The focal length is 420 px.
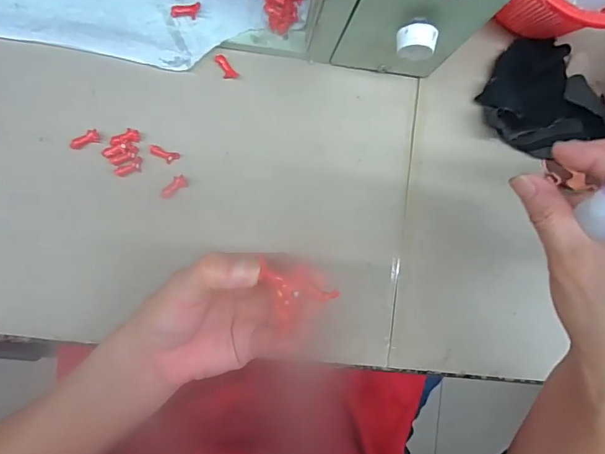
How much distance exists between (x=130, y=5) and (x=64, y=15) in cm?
4.9

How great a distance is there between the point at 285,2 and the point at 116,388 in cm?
29.9

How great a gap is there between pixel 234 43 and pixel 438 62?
160 mm

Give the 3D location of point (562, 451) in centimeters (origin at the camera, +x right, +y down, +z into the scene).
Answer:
(16.7, 14.5, 27.3)

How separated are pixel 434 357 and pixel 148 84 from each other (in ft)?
1.069

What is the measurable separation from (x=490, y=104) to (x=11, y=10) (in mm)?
380

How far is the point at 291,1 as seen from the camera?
327 mm

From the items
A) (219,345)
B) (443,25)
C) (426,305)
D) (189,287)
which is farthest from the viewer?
(426,305)

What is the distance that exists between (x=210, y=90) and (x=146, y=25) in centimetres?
6.5

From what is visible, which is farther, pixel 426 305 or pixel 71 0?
pixel 426 305

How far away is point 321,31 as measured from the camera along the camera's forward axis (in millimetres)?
305

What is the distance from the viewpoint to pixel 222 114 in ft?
1.107

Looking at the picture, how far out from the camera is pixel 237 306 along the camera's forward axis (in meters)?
0.269

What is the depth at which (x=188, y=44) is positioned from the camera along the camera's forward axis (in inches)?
12.82

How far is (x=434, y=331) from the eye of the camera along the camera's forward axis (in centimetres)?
36.4

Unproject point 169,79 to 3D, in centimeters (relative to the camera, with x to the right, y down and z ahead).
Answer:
(-10.6, -11.7, 32.8)

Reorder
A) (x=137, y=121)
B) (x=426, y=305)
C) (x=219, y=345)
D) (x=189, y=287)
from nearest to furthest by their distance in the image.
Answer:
(x=189, y=287) → (x=219, y=345) → (x=137, y=121) → (x=426, y=305)

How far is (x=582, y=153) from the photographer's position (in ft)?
0.787

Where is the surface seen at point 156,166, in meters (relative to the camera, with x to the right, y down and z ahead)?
(-0.116, -0.048, 0.326)

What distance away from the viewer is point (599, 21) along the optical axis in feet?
1.060

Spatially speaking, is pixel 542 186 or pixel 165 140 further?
pixel 165 140

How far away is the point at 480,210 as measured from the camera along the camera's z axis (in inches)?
14.49

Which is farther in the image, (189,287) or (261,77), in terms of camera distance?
(261,77)
